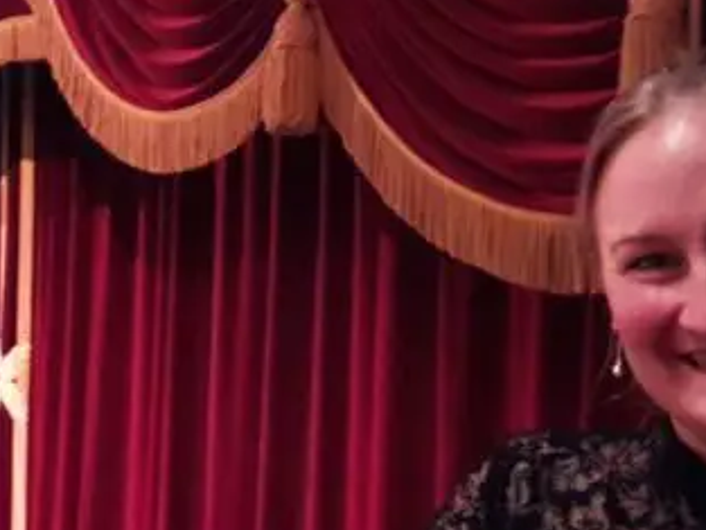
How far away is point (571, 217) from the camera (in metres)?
1.73

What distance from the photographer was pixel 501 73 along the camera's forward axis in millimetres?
1803

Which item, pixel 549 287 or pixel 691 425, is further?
pixel 549 287

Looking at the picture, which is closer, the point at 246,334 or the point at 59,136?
the point at 246,334

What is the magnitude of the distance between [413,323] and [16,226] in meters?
0.99

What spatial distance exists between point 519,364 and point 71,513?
0.97 meters

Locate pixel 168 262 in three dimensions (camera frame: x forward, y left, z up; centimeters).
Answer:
(250, 28, 0)

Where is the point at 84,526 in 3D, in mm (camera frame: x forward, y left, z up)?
(2583, 429, -418)

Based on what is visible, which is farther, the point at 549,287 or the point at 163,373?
the point at 163,373

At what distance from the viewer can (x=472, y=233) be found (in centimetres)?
182

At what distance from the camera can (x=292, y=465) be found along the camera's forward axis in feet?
7.49

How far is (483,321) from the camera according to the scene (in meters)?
2.08

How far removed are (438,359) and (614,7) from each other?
1.83 ft

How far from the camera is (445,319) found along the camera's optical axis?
6.82 ft

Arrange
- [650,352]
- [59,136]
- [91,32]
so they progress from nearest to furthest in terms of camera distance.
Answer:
[650,352] < [91,32] < [59,136]

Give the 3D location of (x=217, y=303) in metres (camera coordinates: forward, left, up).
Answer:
(2.39, 0.20, -0.06)

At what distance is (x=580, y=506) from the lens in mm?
1177

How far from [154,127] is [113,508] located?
72 centimetres

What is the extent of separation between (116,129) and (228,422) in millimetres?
461

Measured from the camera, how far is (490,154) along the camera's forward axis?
181 centimetres

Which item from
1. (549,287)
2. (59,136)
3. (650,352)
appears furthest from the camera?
(59,136)

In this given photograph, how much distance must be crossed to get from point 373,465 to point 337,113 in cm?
48

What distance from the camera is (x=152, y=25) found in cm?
218
